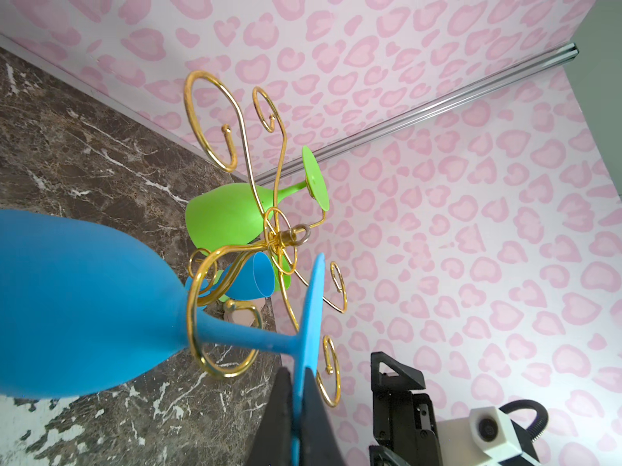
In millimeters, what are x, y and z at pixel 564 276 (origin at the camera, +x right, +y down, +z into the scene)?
(631, 101, 703)

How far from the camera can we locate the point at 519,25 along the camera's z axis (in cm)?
62.0

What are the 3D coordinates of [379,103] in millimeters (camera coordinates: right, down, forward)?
(188, -338, 743)

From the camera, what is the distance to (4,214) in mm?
109

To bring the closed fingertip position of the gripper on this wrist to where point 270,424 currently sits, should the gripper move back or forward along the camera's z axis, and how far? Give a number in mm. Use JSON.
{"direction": "back", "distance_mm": 27}

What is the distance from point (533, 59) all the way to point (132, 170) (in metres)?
1.00

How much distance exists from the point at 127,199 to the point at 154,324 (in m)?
0.43

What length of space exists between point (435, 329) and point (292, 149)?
0.66m

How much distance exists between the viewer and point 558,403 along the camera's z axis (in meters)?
0.68

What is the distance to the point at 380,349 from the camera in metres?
0.81

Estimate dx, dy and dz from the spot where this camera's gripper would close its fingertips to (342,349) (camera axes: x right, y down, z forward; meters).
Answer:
(0.105, 0.296, 0.747)

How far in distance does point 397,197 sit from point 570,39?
1.753 feet

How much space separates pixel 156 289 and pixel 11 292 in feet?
0.16

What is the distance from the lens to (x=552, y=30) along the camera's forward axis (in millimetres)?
664

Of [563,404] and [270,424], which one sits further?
[563,404]

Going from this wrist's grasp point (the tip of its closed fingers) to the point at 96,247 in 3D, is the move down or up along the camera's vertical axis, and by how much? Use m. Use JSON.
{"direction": "up", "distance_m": 0.045}

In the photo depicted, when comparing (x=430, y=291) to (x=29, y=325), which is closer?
(x=29, y=325)

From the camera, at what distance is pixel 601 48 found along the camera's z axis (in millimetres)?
640

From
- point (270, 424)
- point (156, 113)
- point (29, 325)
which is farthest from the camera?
point (156, 113)

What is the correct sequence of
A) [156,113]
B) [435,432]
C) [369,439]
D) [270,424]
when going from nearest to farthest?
[270,424] → [435,432] → [156,113] → [369,439]

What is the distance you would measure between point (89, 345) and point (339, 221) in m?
0.81

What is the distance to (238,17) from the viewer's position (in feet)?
1.38

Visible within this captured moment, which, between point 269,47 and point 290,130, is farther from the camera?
point 290,130

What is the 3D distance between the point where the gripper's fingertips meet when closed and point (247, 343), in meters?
0.03

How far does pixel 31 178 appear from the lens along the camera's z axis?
31.7cm

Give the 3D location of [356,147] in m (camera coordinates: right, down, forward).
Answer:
(0.145, -0.265, 0.875)

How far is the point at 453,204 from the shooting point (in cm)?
79.0
